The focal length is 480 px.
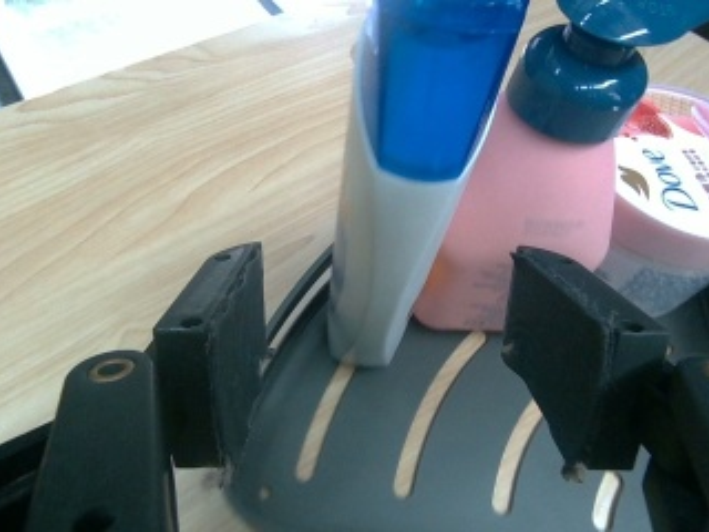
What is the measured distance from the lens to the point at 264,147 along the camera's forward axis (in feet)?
0.967

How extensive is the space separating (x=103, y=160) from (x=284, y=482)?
20.9 cm

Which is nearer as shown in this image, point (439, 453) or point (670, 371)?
point (670, 371)

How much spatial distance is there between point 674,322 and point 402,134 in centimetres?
21.6

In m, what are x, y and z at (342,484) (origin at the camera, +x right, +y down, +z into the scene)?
(-0.005, 0.088, 0.193)

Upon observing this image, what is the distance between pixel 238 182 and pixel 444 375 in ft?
0.514

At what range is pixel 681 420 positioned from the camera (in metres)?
0.063

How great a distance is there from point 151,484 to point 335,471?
15.9cm

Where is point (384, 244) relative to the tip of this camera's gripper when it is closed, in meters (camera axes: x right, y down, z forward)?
(0.002, -0.014, 0.026)

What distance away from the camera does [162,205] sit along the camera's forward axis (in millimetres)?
264

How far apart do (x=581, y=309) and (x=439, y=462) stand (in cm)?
14.4

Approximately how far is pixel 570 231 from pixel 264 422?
0.141 meters

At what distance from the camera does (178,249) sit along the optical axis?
0.817ft

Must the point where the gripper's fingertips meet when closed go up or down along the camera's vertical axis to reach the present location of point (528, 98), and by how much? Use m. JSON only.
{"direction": "up", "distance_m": 0.059}

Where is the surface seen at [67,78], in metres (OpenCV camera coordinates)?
(-0.721, -0.470, 1.183)

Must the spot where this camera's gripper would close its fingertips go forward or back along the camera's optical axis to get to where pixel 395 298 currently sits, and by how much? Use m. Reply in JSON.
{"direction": "forward", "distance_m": 0.048}

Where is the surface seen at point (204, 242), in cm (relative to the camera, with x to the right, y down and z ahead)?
(-7.9, -1.2, 25.3)

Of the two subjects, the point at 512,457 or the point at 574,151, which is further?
the point at 512,457

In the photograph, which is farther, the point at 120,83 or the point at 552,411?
the point at 120,83

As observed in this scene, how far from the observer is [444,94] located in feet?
0.344

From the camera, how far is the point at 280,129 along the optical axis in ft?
1.000

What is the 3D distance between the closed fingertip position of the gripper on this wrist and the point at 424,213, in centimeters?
2.8

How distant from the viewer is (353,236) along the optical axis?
0.144 metres

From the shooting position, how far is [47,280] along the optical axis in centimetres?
23.2

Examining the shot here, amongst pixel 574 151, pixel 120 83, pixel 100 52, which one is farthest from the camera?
pixel 100 52

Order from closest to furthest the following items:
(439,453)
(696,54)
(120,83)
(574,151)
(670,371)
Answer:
(670,371)
(574,151)
(439,453)
(120,83)
(696,54)

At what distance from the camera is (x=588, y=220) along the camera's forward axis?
166 millimetres
